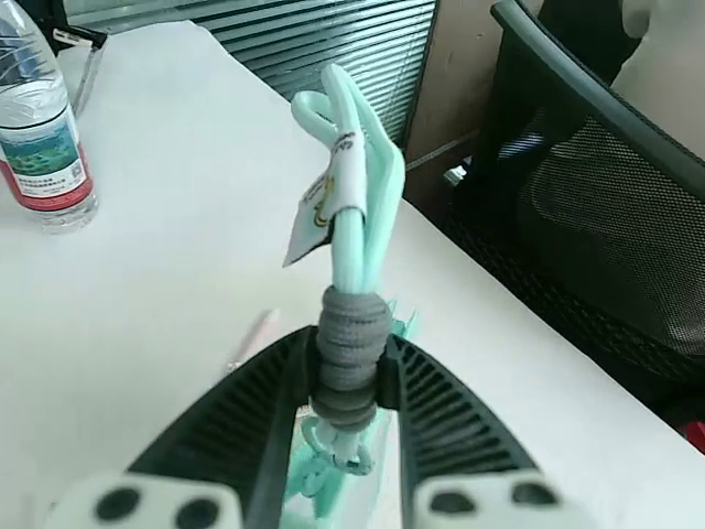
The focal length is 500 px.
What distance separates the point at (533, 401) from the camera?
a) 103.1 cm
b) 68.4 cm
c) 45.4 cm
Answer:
c)
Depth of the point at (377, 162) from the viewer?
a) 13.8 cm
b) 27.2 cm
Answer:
a)
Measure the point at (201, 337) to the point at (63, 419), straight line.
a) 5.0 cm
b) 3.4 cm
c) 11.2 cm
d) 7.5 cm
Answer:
c)
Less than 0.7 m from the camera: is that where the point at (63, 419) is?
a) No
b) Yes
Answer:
b)
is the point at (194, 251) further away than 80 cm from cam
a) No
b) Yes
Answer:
a)
